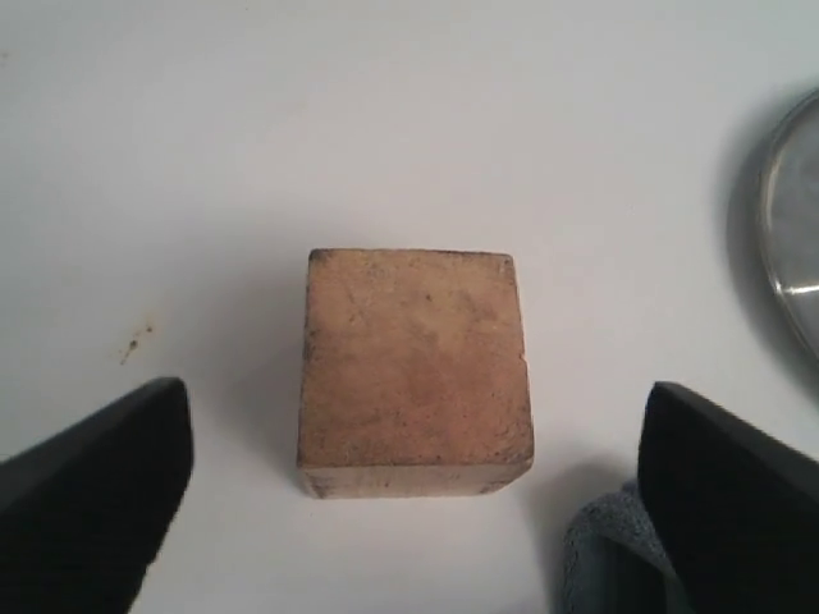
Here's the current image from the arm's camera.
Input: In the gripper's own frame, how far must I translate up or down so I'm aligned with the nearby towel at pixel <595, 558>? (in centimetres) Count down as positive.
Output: 11.6
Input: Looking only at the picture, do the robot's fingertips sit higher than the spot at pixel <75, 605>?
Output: Yes
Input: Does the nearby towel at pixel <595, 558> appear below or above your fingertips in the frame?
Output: Below
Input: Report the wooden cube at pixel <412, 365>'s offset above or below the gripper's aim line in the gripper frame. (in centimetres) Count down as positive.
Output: 3.0
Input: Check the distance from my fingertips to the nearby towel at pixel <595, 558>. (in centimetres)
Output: 16.8
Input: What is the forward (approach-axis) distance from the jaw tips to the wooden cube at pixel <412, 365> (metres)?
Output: 0.094
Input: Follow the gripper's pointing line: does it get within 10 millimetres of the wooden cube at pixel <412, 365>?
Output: No
